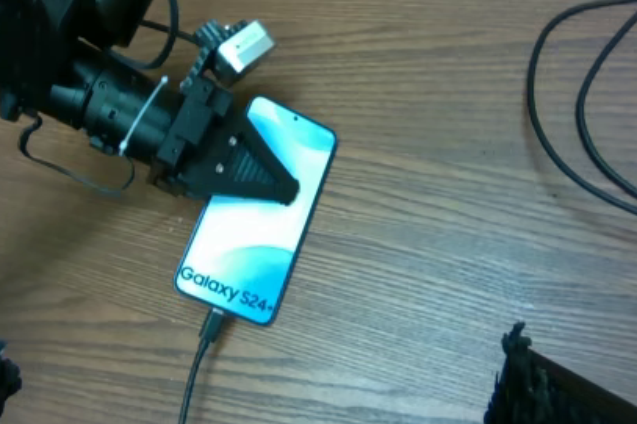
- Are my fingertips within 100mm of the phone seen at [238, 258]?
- no
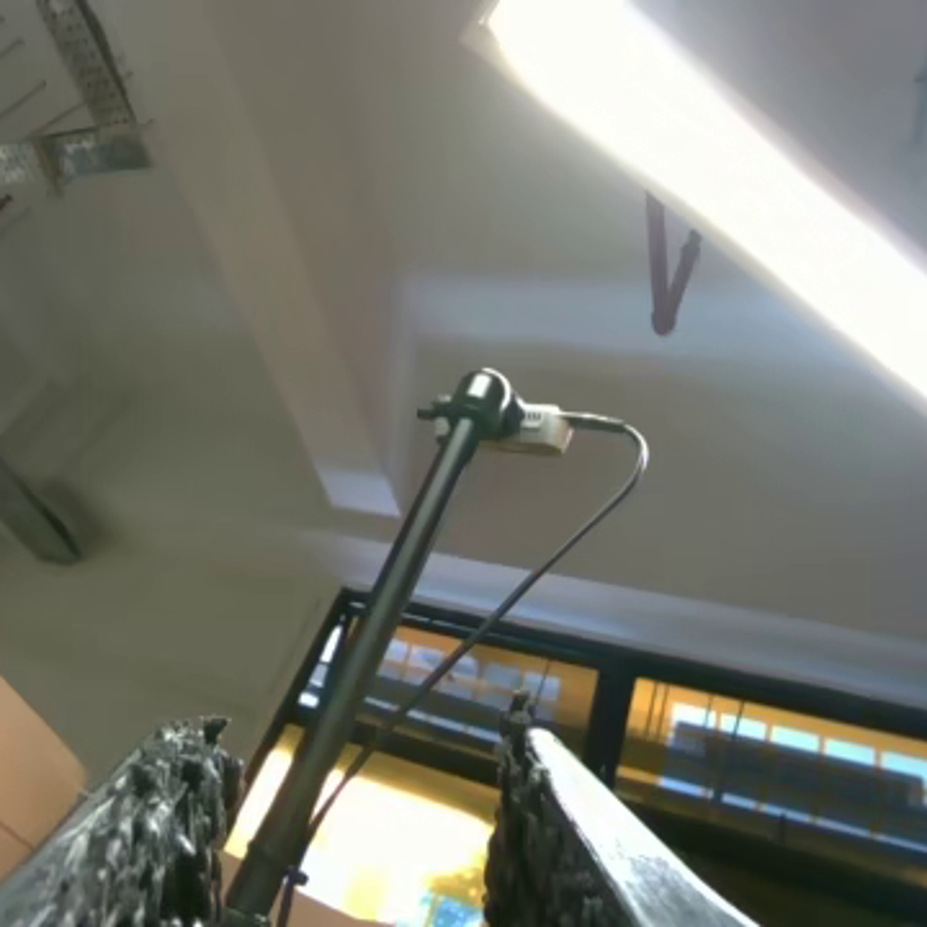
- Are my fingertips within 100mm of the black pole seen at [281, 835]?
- no
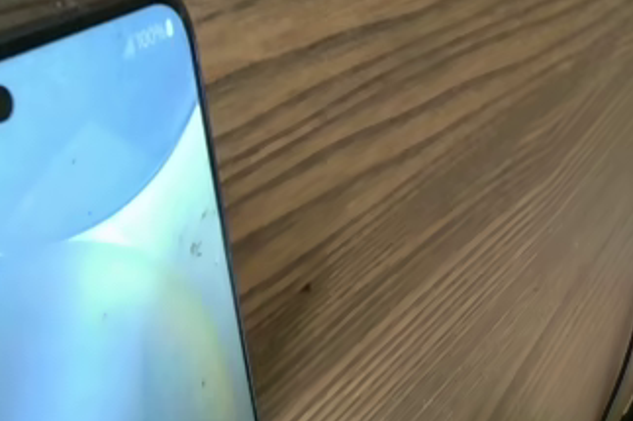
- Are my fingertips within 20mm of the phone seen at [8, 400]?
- no
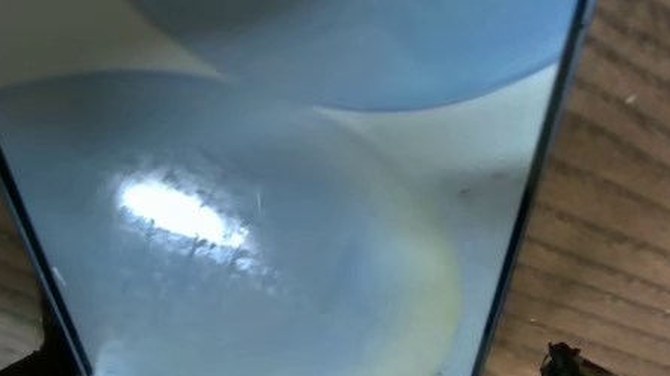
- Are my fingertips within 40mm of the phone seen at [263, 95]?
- no
